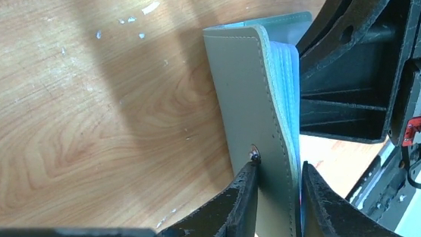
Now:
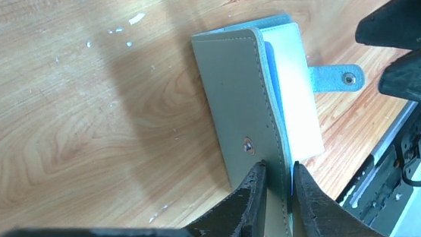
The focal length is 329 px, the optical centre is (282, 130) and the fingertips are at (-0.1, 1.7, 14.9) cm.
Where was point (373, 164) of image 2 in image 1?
[380, 165]
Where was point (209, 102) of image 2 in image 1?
[219, 101]
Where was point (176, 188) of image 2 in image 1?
[185, 192]
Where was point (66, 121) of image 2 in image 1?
[71, 119]
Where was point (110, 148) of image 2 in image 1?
[118, 149]
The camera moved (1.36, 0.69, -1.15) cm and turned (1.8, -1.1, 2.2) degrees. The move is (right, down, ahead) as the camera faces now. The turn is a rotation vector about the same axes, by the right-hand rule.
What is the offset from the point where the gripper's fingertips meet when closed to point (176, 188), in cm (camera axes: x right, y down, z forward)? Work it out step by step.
Match in image 1: (185, 192)
Lens distortion: small
Corrected for the turn = (185, 192) rotated by (-1.8, 1.1, -2.2) degrees = (194, 206)
Parallax in x = 194 - 176 = 18 px
Pixels from centre = 194 - 282 = -88 px
Depth = (focal length * move right - pixels from centre * move ahead) / parallax = (329 * 1.36 - (-88) * (-1.15)) / 18 = (447.44 - 101.2) / 18 = 346.24 / 18 = 19.2 cm
Right of the camera = (x - centre x) * depth / focal length = (176 - 282) * 19.2 / 329 = -6.2 cm
Down from the camera = (y - centre y) * depth / focal length = (188 - 130) * 19.2 / 329 = 3.4 cm
From the fingertips = (right, down, depth) - fingertips = (-6.2, 3.4, 19.2) - (-0.1, 1.7, 14.9) = (-6.1, 1.7, 4.3) cm
Between the fingers? no
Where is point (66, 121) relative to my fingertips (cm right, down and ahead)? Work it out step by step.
Match in image 1: (71, 119)
Lens distortion: small
Corrected for the turn = (71, 119) rotated by (-1.8, 1.1, -2.2) degrees = (80, 137)
Parallax in y = 137 - 121 = 16 px
Pixels from centre = 137 - 130 = 7 px
Depth = (focal length * move down - pixels from centre * move ahead) / parallax = (329 * 0.69 - 7 * (-1.15)) / 16 = (227.01 - (-8.05)) / 16 = 235.06 / 16 = 14.7 cm
Right of the camera = (x - centre x) * depth / focal length = (66 - 282) * 14.7 / 329 = -9.7 cm
Down from the camera = (y - centre y) * depth / focal length = (121 - 130) * 14.7 / 329 = -0.4 cm
From the fingertips = (right, down, depth) - fingertips = (-9.7, -0.4, 14.7) - (-0.1, 1.7, 14.9) = (-9.6, -2.1, -0.2) cm
Between the fingers? no
